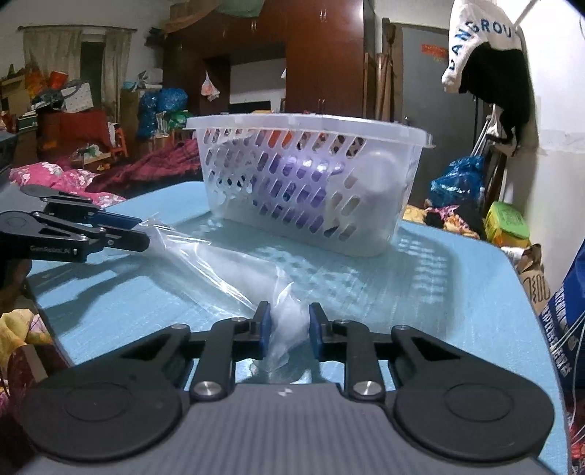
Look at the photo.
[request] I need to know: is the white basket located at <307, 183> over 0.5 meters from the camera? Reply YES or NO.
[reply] NO
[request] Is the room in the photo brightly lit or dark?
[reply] Brightly lit
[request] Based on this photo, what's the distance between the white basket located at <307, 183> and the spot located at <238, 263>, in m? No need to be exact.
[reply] 0.1 meters
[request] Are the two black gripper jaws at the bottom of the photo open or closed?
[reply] They are closed or nearly closed, with their tips close together around some white material.
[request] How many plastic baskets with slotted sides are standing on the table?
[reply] One
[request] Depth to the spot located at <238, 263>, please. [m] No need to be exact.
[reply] 0.2 meters
